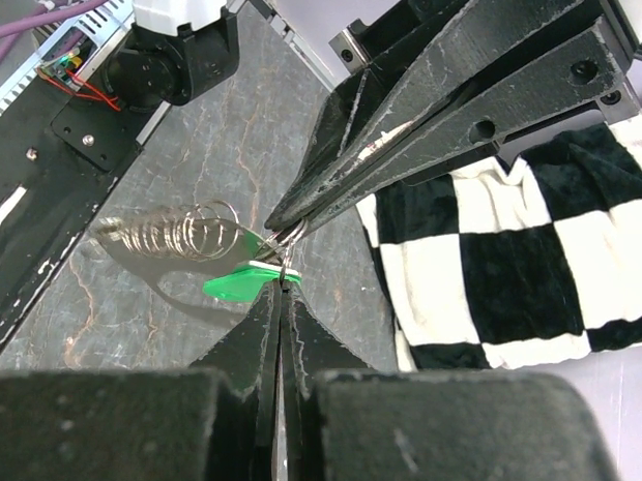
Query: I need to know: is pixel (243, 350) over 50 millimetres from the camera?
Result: yes
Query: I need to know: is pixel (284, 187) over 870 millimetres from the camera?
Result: no
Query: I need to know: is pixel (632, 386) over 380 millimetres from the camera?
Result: yes
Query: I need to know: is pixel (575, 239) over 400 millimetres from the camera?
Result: yes
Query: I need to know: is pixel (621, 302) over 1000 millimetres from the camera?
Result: no
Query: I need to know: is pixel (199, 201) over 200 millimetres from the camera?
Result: yes
